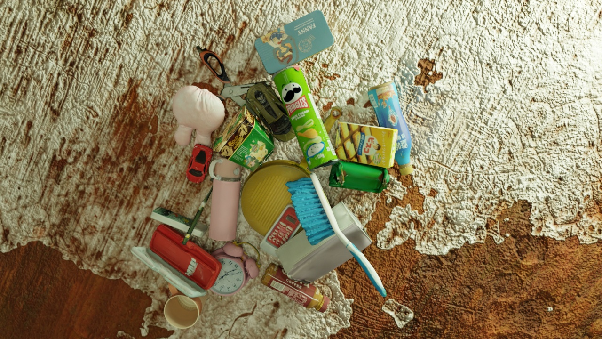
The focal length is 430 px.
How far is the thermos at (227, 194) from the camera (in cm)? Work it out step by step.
Opposite edges: (224, 158), (224, 241)
Real size across the view ≈ 19.8 cm
Apparent size = 241 − 158 = 83 px
Depth = focal length × real size ÷ apparent size = 430 × 19.8 ÷ 83 = 102.6 cm
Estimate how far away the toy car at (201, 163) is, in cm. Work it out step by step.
Opposite edges: (204, 145), (193, 182)
Real size across the view ≈ 9.2 cm
Apparent size = √((204 − 193)² + (182 − 145)²) = 39 px
Depth = focal length × real size ÷ apparent size = 430 × 9.2 ÷ 39 = 101.4 cm
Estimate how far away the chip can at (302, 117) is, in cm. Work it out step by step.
Opposite edges: (284, 69), (325, 166)
Real size across the view ≈ 23.8 cm
Apparent size = √((325 − 284)² + (166 − 69)²) = 105 px
Depth = focal length × real size ÷ apparent size = 430 × 23.8 ÷ 105 = 97.5 cm
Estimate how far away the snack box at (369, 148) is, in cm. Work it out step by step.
Opposite edges: (335, 140), (395, 149)
Real size across the view ≈ 14.1 cm
Apparent size = √((395 − 335)² + (149 − 140)²) = 61 px
Depth = focal length × real size ÷ apparent size = 430 × 14.1 ÷ 61 = 99.4 cm
